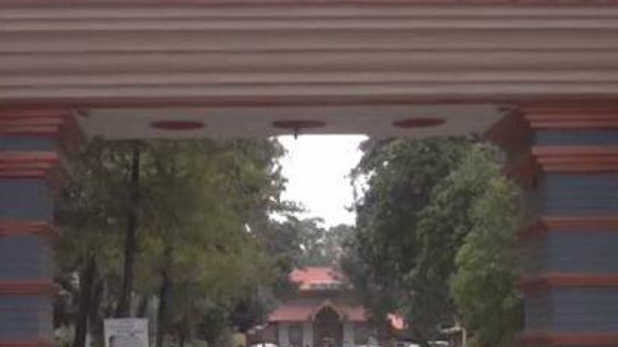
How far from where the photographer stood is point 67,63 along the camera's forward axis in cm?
1785

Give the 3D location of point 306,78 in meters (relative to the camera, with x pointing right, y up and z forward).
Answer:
(-0.04, 1.17, 18.06)

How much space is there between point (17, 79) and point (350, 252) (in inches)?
2336

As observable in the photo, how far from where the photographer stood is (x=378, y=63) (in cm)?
1803

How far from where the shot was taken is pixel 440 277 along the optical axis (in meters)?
46.6

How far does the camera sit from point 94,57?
58.4 feet

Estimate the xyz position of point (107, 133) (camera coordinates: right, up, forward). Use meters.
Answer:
(-2.98, 0.60, 21.73)

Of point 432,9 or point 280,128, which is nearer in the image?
point 432,9

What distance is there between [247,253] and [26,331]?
21657 millimetres

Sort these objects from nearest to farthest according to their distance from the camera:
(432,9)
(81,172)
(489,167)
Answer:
(432,9) < (81,172) < (489,167)

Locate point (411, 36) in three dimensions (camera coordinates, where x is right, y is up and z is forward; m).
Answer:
(1.24, 1.66, 17.84)

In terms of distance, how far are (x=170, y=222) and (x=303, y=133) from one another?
11.2 meters

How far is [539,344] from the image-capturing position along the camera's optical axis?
19.2 m

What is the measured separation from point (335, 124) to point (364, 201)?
30872 mm

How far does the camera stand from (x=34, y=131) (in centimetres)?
1827

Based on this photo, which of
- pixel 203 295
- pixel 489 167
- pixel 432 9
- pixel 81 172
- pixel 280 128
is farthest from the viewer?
pixel 203 295

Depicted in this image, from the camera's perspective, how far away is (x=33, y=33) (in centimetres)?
1755

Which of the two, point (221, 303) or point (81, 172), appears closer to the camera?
point (81, 172)

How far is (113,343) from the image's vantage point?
3003cm

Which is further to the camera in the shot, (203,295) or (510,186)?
(203,295)

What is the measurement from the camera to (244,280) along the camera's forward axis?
41830mm

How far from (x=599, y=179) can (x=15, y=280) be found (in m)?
7.40

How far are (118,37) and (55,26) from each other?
76cm
